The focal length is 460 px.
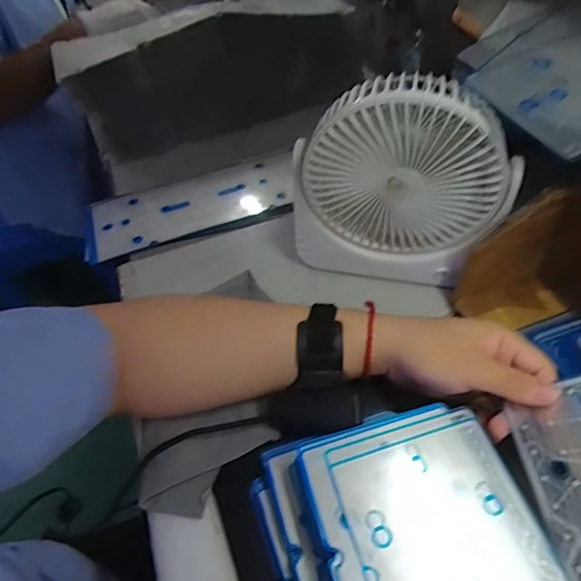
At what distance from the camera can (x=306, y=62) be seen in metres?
0.719

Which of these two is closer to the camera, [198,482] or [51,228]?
[198,482]

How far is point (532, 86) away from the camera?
0.334 meters

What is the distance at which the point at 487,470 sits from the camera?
1.005ft

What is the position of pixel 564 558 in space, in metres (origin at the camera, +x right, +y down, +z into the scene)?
(0.159, 0.156, 0.270)

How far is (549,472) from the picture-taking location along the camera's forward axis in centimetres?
29.6

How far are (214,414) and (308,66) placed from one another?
1.885 ft

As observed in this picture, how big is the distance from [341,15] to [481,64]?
0.418 metres

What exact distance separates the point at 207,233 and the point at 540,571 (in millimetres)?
444

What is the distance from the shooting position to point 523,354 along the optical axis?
1.103ft

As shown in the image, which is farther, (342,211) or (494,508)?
(342,211)

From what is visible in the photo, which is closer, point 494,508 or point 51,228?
point 494,508

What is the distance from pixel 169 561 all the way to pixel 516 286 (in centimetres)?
38.0

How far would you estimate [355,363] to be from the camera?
376 mm

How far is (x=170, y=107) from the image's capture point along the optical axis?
647 millimetres

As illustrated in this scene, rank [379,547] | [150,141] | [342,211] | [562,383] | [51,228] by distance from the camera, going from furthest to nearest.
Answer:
1. [51,228]
2. [150,141]
3. [342,211]
4. [562,383]
5. [379,547]

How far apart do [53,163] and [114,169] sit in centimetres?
31.2

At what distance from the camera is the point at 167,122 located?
2.181 ft

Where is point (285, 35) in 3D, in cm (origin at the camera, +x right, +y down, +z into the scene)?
(-0.7, -35.6, 64.8)

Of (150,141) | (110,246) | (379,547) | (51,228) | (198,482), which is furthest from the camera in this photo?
(51,228)

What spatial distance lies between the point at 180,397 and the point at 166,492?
73 mm

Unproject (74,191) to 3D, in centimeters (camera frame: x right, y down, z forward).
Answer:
(-45.2, -20.7, 97.1)

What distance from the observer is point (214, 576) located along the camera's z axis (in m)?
0.330
